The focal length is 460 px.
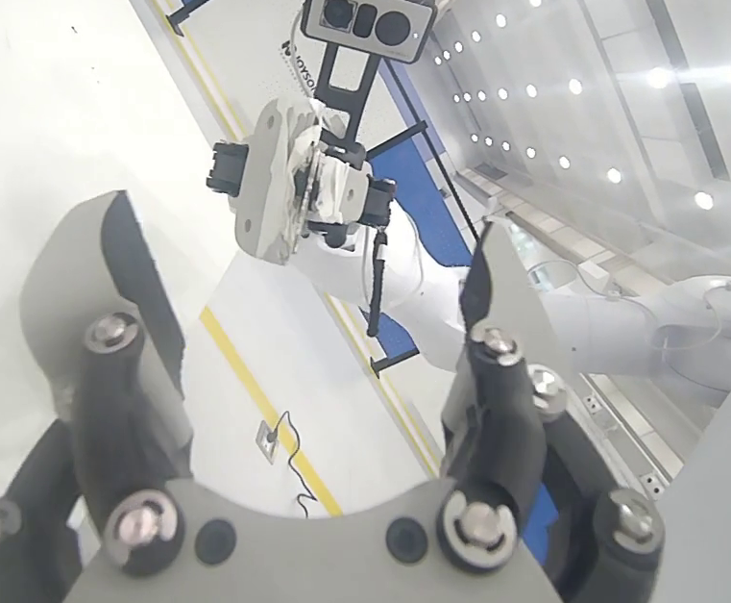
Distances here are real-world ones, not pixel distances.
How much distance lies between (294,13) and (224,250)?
2.78m

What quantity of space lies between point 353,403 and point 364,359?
76.0cm

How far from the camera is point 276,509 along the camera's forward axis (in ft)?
5.44

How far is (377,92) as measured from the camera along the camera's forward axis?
295.4cm

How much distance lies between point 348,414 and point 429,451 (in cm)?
164.3

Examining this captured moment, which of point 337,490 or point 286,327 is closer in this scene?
point 337,490

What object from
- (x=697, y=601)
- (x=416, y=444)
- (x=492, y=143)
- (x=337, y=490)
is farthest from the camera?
(x=492, y=143)

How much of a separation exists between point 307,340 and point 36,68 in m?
2.39

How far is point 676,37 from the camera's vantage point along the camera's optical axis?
13.287 ft

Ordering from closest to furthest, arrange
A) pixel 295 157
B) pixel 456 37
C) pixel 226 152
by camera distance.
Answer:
pixel 295 157, pixel 226 152, pixel 456 37

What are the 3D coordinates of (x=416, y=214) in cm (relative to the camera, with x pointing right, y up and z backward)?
(36.9, 62.2, -331.4)

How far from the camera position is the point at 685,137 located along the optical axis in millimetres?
4751

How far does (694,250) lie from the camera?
5.60m

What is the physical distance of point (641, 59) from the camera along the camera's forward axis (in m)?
4.59

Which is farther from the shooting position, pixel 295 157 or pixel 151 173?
pixel 151 173

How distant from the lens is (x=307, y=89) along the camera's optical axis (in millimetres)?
2934

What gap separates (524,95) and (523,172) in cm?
116.3

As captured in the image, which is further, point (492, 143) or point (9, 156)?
point (492, 143)

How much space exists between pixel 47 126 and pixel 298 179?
323 mm

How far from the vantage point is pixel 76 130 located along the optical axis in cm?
37.6

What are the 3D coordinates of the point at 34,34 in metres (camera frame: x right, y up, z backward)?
(-0.304, 0.241, -0.357)

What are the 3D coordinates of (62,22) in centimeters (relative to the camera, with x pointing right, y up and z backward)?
(-31.7, 28.7, -40.9)

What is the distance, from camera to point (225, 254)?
24.00 inches
